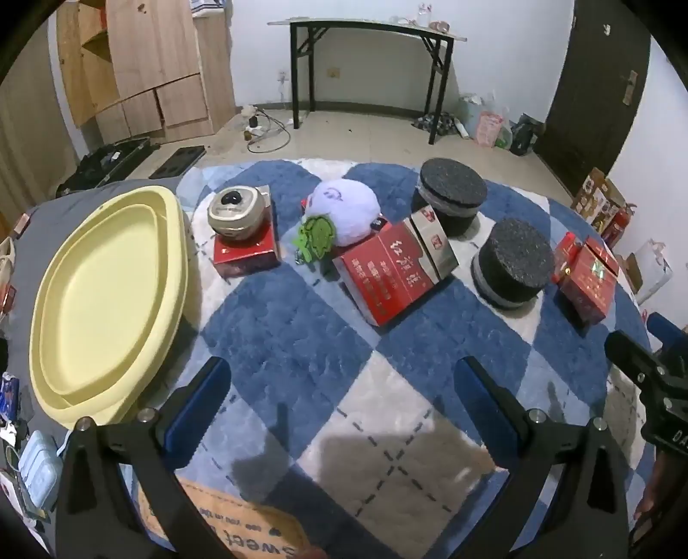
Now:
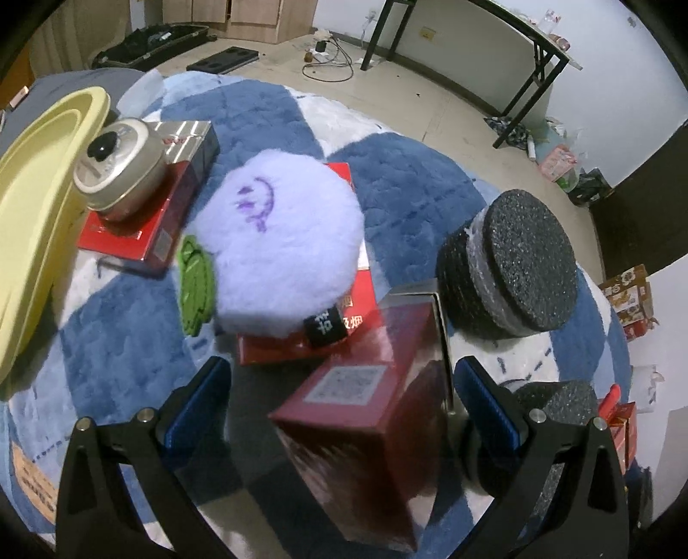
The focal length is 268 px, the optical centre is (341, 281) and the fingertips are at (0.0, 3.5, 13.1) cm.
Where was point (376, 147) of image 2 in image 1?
[356, 174]
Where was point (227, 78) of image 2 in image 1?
[241, 164]
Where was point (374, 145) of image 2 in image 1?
[355, 173]
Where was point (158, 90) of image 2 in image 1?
[202, 181]
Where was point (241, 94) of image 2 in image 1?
[264, 170]
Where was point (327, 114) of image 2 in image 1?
[321, 166]
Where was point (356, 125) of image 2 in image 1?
[340, 166]
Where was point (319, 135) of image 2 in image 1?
[324, 178]
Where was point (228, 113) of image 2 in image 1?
[265, 182]
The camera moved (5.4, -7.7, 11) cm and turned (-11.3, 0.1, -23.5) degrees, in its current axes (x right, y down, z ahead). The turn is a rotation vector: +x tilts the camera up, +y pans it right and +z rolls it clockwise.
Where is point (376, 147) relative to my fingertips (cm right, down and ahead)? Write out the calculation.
In image 1: (356, 174)
Lens distortion: too large to triangulate
Estimated depth: about 15.5 cm
Right of the camera: about 2.2 cm
Down from the camera: about -8.6 cm
Offset = (right, down, depth) - fingertips = (2.2, -8.6, 15.5) - (0.0, 3.5, 13.1) = (2.2, -12.1, 2.4) cm
Is that point where the fingertips would close? no
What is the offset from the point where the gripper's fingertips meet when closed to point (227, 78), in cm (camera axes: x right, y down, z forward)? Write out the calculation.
In image 1: (241, 164)
Lens distortion: too large to triangulate
Estimated depth: about 16.4 cm
Right of the camera: about -9.8 cm
Down from the camera: about -17.6 cm
Offset = (right, down, depth) - fingertips = (-9.8, -17.6, 16.4) - (0.0, 3.5, 13.1) = (-9.8, -21.1, 3.3) cm
Is that point where the fingertips would close? no
